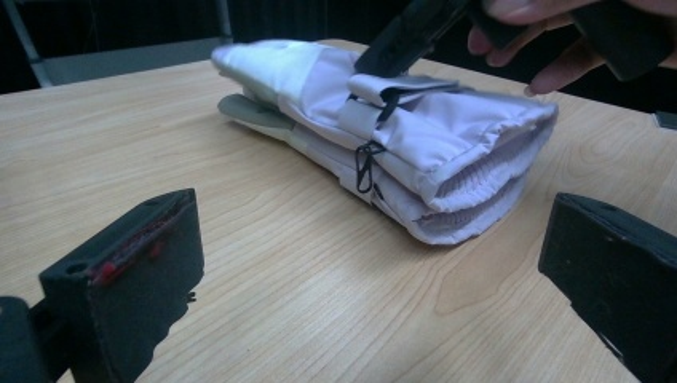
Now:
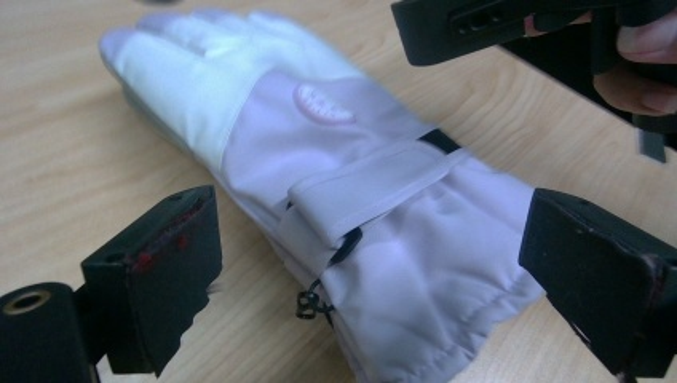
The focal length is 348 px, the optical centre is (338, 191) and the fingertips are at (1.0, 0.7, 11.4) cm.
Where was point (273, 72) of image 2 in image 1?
[333, 48]
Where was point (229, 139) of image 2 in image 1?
[306, 79]
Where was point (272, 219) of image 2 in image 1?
[333, 121]
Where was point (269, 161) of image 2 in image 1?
[334, 92]
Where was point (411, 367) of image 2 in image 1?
[443, 157]
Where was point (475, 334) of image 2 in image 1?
[489, 133]
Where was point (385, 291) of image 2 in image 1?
[418, 124]
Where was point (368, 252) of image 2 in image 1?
[405, 115]
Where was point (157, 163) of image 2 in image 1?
[244, 144]
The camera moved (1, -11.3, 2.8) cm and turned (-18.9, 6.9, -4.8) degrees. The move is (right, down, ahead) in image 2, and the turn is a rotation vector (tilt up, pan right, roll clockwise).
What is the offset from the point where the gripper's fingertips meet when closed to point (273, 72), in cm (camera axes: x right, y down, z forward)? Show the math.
In image 1: (333, 48)
Lens distortion: small
With the camera's turn undone = (333, 48) rotated by (18.9, -6.9, 4.8) degrees = (305, -118)
Disparity in y = -118 - 72 = -190 px
Pixels from centre = -118 - 191 = -309 px
Depth = (focal length × move down - pixels from centre × move ahead) / disparity = (348 × (-11.3) - (-309) × 2.8) / (-190) = (-3932.4 - (-865.2)) / (-190) = -3067.2 / (-190) = 16.1 cm
Right of the camera = (x - centre x) × depth / focal length = (273 - 338) × 16.1 / 348 = -3.0 cm
Down from the camera = (y - centre y) × depth / focal length = (72 - 191) × 16.1 / 348 = -5.5 cm
Offset = (right, down, depth) - fingertips = (-3.0, -5.5, 16.1) - (1.0, 0.7, 11.4) = (-4.0, -6.2, 4.7) cm
Would closing now pinch that exact spot? no
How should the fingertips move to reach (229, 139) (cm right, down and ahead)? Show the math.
In image 1: (306, 79)
Lens distortion: small
With the camera's turn undone = (306, 79) rotated by (18.9, -6.9, 4.8) degrees = (269, -78)
Disparity in y = -78 - 139 = -217 px
Pixels from centre = -78 - 191 = -269 px
Depth = (focal length × move down - pixels from centre × move ahead) / disparity = (348 × (-11.3) - (-269) × 2.8) / (-217) = (-3932.4 - (-753.2)) / (-217) = -3179.2 / (-217) = 14.7 cm
Right of the camera = (x - centre x) × depth / focal length = (229 - 338) × 14.7 / 348 = -4.6 cm
Down from the camera = (y - centre y) × depth / focal length = (139 - 191) × 14.7 / 348 = -2.2 cm
Offset = (right, down, depth) - fingertips = (-4.6, -2.2, 14.7) - (1.0, 0.7, 11.4) = (-5.6, -2.9, 3.3) cm
Would closing now pinch that exact spot? no
